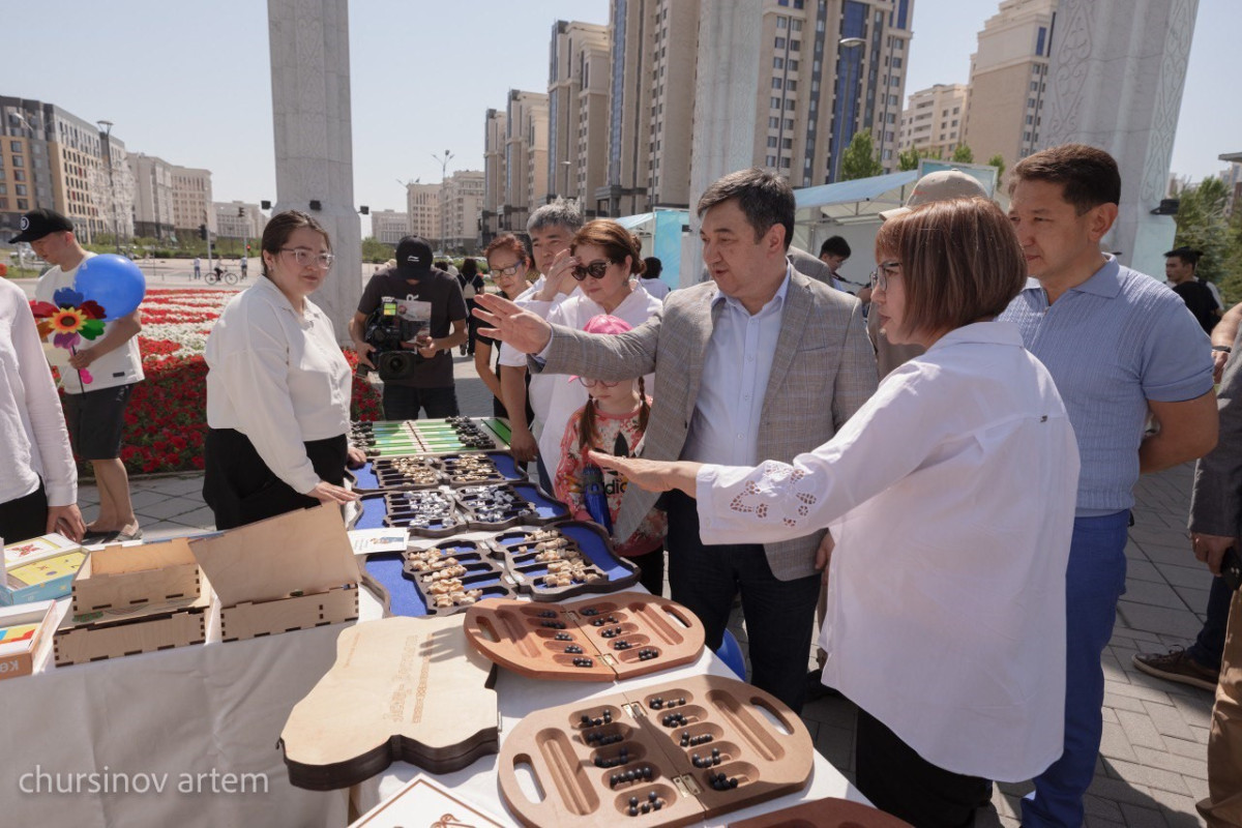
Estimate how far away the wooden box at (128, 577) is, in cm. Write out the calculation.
Edge pixels: (73, 585), (199, 570)
Real size: about 34.5 cm
Size in pixels = sqrt((199 - 73)^2 + (585 - 570)^2) = 127 px
Focal length: about 690 px
Distance = focal length * real size / size in pixels = 690 * 34.5 / 127 = 187.4 cm
